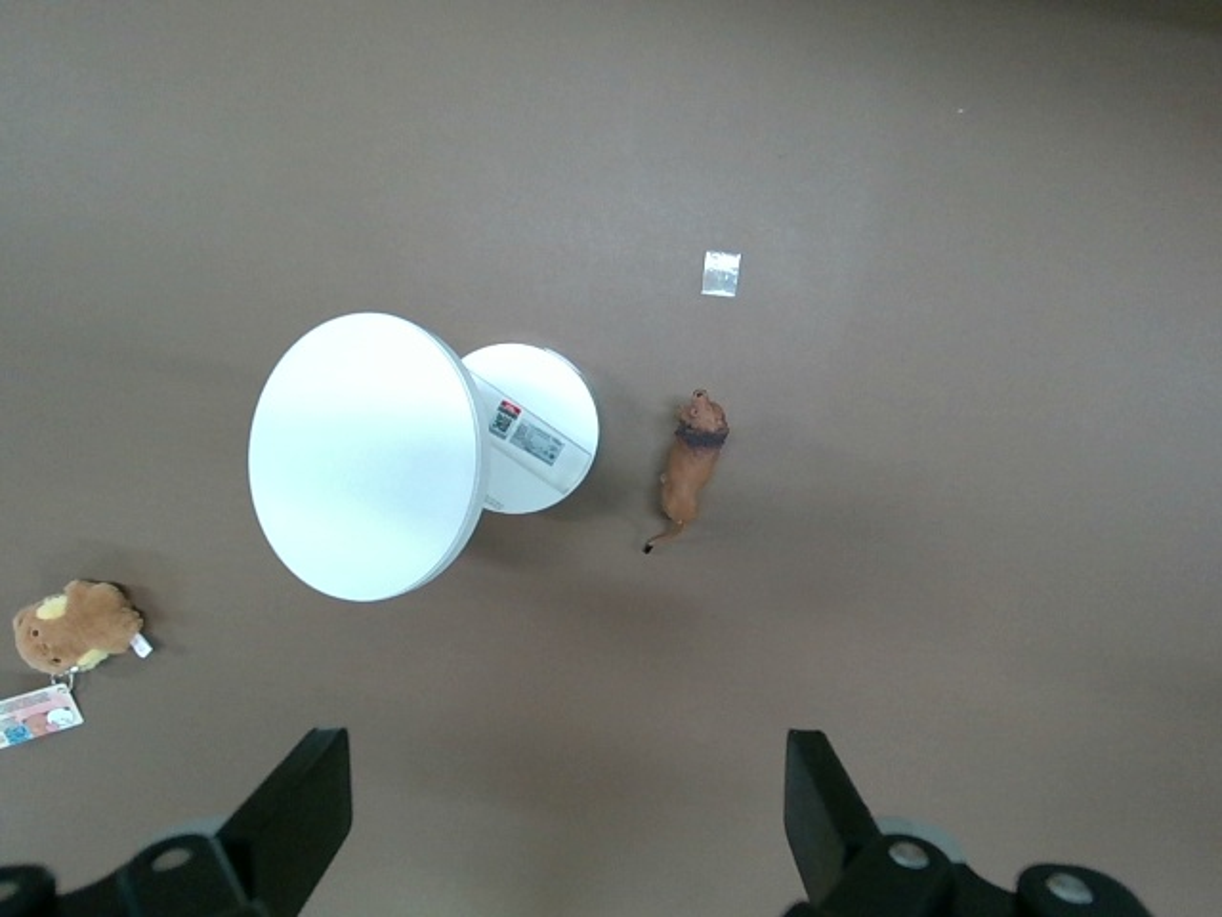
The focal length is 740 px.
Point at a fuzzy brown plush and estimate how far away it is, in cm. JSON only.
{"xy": [83, 625], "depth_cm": 54.1}
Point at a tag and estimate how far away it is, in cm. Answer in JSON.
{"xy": [35, 715], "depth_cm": 57.9}
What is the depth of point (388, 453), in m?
0.291
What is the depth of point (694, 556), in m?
0.555
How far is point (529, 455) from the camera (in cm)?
51.6
